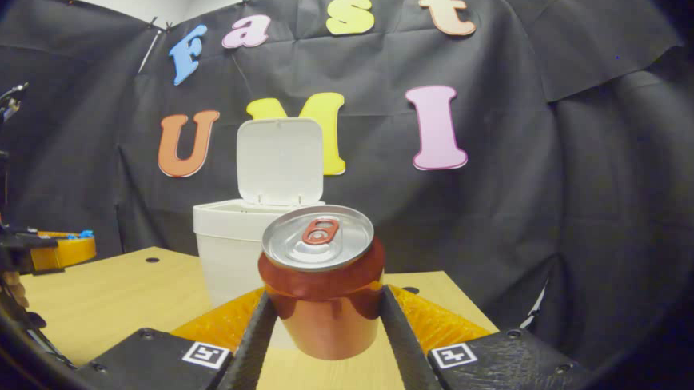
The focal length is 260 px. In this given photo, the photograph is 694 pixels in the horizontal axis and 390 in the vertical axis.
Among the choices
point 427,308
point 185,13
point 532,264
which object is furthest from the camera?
point 185,13

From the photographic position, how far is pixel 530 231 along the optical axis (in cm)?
67.2

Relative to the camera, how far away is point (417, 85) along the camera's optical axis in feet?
2.43

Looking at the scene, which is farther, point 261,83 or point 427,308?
point 261,83

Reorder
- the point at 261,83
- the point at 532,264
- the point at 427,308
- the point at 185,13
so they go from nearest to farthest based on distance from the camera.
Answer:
the point at 427,308, the point at 532,264, the point at 261,83, the point at 185,13

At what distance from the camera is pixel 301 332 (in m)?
0.12

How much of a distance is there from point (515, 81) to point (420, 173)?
0.51 metres

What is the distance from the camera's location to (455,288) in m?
0.62

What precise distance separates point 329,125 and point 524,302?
3.322 feet

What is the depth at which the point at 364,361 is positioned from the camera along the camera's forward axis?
0.36 m

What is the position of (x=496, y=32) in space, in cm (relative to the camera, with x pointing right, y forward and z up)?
(57.2, 63.5, 65.8)

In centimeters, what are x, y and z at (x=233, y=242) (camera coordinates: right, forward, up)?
(-16.5, 34.5, -8.2)

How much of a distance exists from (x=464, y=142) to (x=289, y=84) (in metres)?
0.63

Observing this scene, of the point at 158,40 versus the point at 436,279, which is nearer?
the point at 436,279

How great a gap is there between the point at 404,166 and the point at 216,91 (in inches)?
31.40

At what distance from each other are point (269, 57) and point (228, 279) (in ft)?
2.96

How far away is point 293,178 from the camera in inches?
20.93

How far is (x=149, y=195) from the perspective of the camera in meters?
0.88

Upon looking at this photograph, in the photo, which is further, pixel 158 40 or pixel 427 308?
pixel 158 40

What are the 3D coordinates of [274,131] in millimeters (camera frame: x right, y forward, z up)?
(-153, 510, 151)

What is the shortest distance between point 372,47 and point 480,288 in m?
1.03

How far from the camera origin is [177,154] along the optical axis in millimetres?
868

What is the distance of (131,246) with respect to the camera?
0.91m
